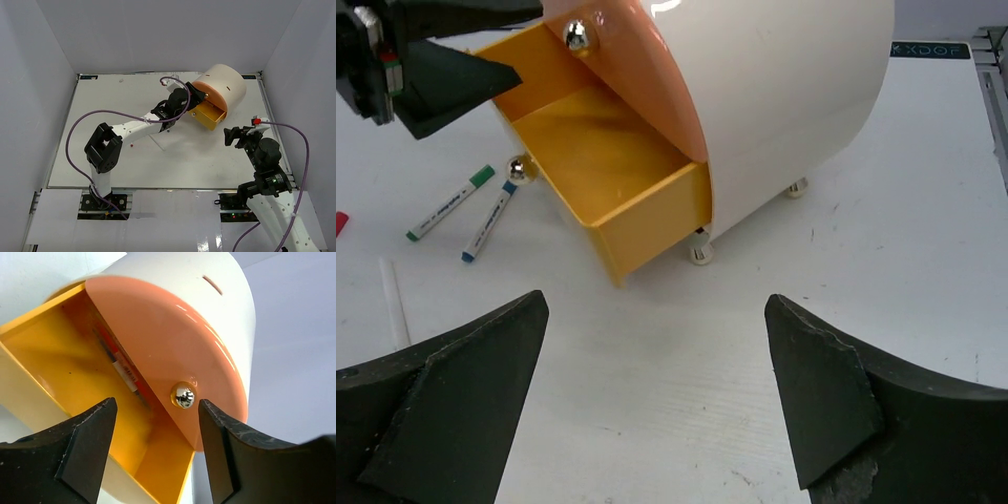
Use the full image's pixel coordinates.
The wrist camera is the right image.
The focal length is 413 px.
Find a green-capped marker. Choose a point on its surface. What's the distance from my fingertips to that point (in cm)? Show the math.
Where the fingertips would meet: at (654, 304), depth ≈ 14.9 cm
Green-capped marker: at (449, 202), depth ≈ 48.1 cm
Forward = object depth − fingertip depth = 48.1 − 14.9 = 33.2 cm
Right of the fingertips ≈ -25.6 cm
Down from the fingertips ≈ -8.3 cm
Total distance = √(forward² + right² + down²) = √(33.2² + (-25.6)² + (-8.3)²) = 42.7 cm
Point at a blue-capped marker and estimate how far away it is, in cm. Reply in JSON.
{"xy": [486, 224], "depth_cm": 45.2}
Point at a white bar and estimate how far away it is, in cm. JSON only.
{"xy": [394, 303], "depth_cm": 42.5}
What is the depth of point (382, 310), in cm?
42.3
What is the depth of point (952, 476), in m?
0.058
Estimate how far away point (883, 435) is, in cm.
7.1
